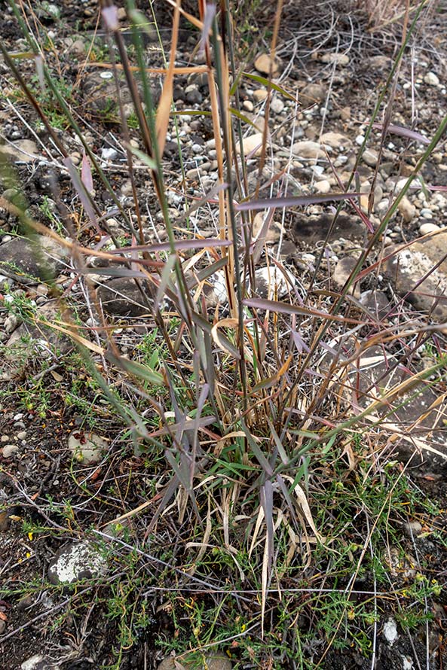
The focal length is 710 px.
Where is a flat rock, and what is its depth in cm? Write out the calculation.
Pixel: (323, 226)
Edges: (293, 226), (364, 227)
Apparent size = √((364 - 293)² + (227 - 226)²) = 71 px
Physical size ≈ 10.8 cm
Depth = focal length × physical size / apparent size = 710 × 10.8 / 71 = 108.0 cm
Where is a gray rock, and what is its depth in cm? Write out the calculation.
Pixel: (76, 564)
Edges: (48, 571), (102, 556)
Apparent size = √((102 - 48)² + (571 - 556)²) = 56 px
Physical size ≈ 5.9 cm
Depth = focal length × physical size / apparent size = 710 × 5.9 / 56 = 74.8 cm
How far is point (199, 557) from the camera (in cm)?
73.4
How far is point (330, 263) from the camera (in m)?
1.043
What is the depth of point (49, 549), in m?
0.762
